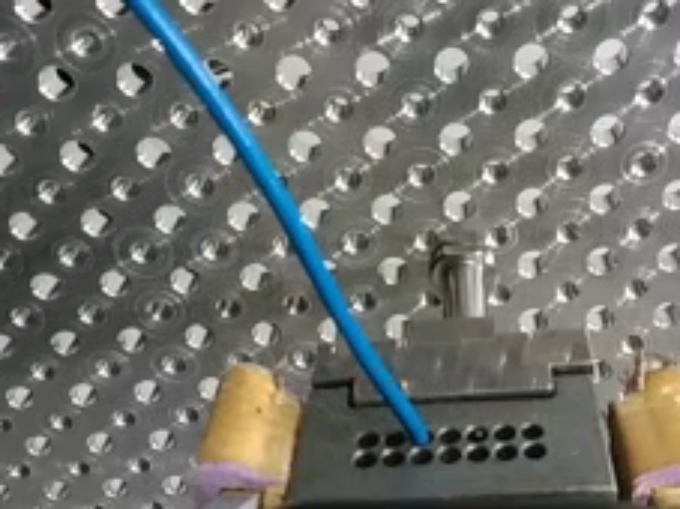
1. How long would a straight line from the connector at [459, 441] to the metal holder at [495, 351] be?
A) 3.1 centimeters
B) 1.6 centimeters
B
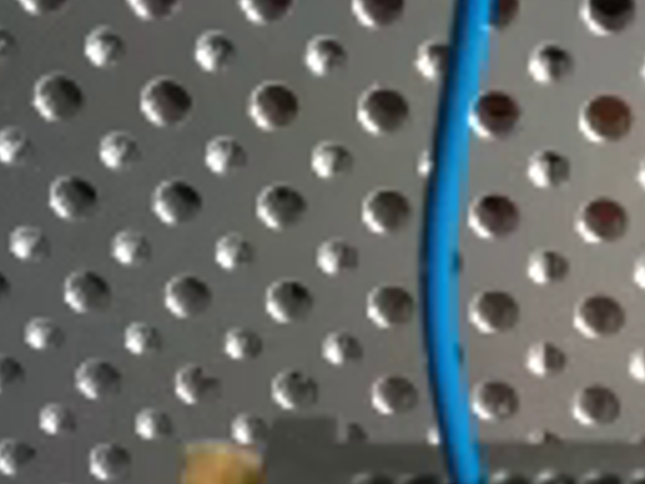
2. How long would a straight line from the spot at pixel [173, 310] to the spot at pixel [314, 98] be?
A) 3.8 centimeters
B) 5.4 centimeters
B
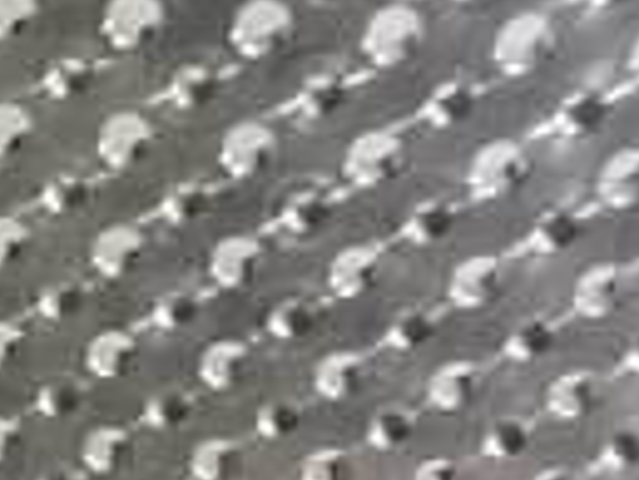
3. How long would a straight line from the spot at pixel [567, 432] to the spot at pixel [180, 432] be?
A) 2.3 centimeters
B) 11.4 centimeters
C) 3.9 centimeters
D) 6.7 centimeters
D
